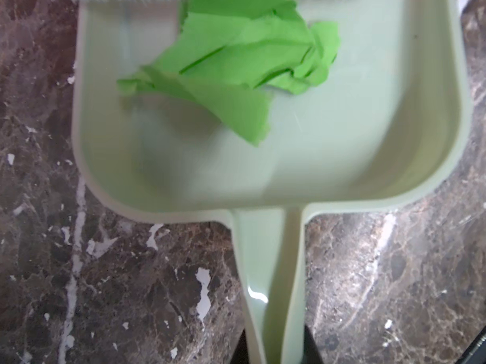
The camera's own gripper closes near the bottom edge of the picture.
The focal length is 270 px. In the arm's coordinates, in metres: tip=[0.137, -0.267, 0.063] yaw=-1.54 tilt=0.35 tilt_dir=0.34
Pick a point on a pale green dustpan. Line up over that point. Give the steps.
Pale green dustpan: pixel (364, 144)
Spot straight below the gripper: (284, 270)
Offset right in the picture ≈ 0.033 m
Offset up in the picture ≈ 0.065 m
Picture right, in the arm's axes = (cos(yaw), sin(yaw)) = (cos(-1.54), sin(-1.54)) = (0.031, -1.000)
Picture up, in the arm's axes = (-sin(yaw), cos(yaw)) = (1.000, 0.031)
Move = offset right * picture right + offset up * picture up = 0.033 * (0.031, -1.000) + 0.065 * (1.000, 0.031) = (0.066, -0.031) m
New position = tip + move = (0.137, -0.267) + (0.066, -0.031) = (0.203, -0.298) m
Length of the move = sqrt(0.066^2 + (-0.031)^2) = 0.073 m
Lined up to begin with (within 0.02 m)? 0.073 >= 0.02, so no
